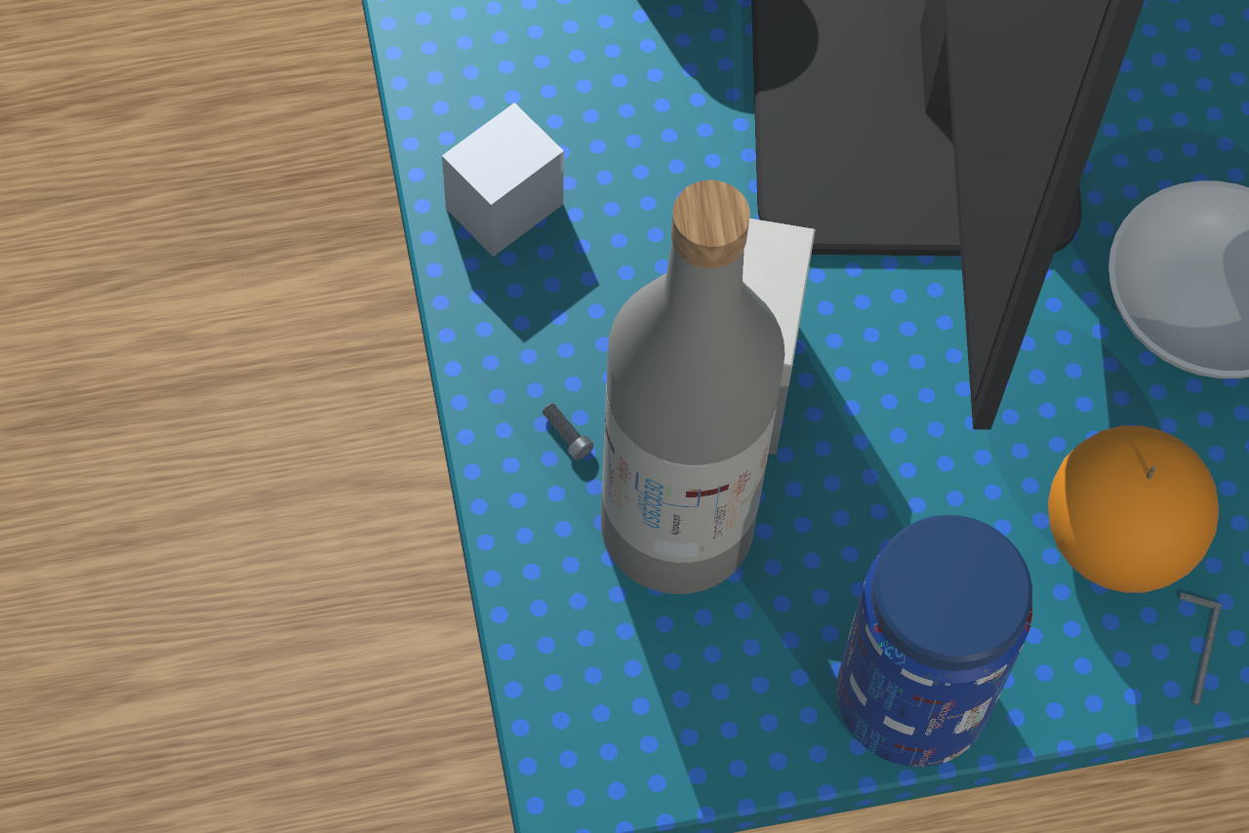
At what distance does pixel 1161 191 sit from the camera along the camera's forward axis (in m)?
1.31

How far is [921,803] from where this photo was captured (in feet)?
6.74

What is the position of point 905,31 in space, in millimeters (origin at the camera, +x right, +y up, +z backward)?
(152, 209, -1375)

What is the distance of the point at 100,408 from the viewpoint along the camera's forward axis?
2.19 meters

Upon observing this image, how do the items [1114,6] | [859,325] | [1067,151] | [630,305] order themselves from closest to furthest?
1. [1114,6]
2. [1067,151]
3. [630,305]
4. [859,325]

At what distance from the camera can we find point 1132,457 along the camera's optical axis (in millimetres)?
1197

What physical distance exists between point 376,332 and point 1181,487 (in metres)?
1.15

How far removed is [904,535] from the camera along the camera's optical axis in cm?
110.2

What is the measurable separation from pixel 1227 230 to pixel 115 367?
1166 mm

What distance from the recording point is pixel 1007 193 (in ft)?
3.41

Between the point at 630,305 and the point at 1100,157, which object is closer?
the point at 630,305

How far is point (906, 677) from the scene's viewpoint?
1.10 meters

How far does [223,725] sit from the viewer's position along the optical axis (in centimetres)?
206.9

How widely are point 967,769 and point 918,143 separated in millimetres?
342

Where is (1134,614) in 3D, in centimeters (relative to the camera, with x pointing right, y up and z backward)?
(24.9, -9.7, -124.0)

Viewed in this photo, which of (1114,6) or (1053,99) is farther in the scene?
(1053,99)

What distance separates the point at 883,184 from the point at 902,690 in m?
0.33
